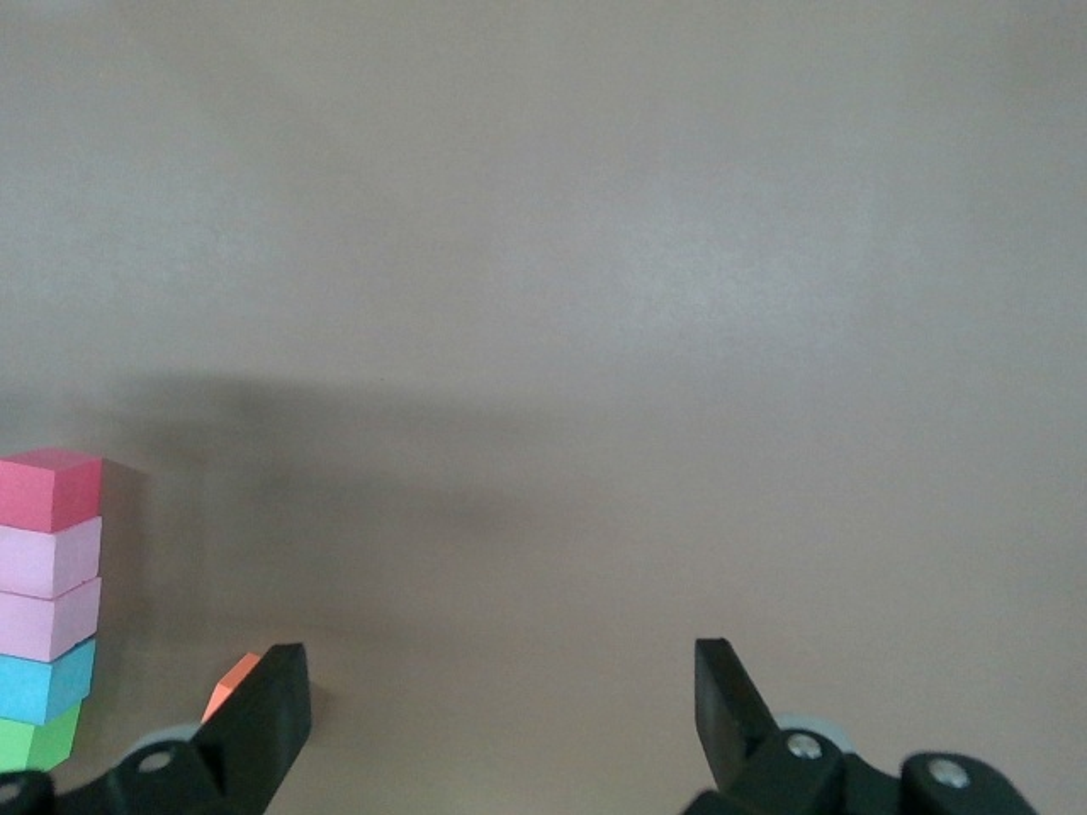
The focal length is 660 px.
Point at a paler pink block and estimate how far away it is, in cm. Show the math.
Location: (43, 564)
Edges: (50, 533), (50, 598)
Size in the image = 598 − 533 = 65 px
Real size ≈ 6.2 cm
Distance from the camera = focal length × real size ÷ size in the image = 660 × 6.2 ÷ 65 = 63.0 cm
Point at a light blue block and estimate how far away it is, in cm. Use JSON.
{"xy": [39, 691], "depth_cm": 61.2}
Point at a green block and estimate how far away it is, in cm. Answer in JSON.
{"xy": [39, 739], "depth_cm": 62.8}
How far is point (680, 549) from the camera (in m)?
0.628
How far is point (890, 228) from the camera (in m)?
0.579
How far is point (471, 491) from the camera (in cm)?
63.3
